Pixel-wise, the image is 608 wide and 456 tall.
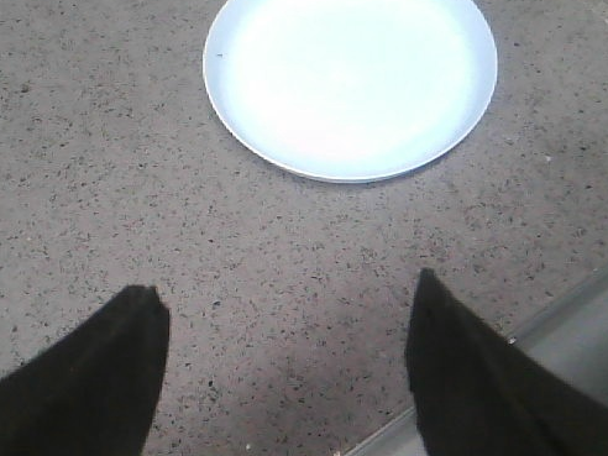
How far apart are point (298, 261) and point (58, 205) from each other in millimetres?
147

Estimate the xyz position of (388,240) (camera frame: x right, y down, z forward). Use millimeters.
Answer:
(48, 7, 344)

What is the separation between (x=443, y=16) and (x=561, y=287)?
190 mm

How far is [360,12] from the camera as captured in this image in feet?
1.342

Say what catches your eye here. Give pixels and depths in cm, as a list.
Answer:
- plate (351, 63): 39.1 cm

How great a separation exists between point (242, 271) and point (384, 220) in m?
0.086

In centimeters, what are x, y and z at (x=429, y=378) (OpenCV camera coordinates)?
(2.2, 2.7, 11.1)

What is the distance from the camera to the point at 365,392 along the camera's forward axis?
310 millimetres

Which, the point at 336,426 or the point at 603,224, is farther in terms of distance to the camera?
the point at 603,224

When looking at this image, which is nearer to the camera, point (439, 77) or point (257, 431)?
point (257, 431)

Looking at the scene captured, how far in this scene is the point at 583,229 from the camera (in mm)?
345

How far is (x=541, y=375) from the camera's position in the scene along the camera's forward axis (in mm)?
87

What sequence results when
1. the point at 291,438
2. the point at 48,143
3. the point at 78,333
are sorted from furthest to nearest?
the point at 48,143 → the point at 291,438 → the point at 78,333

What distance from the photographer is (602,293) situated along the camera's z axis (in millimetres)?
328

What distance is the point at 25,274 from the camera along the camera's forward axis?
1.114 feet

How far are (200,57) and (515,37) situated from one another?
211 mm

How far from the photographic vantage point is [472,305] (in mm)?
328

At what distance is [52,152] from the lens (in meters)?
0.373
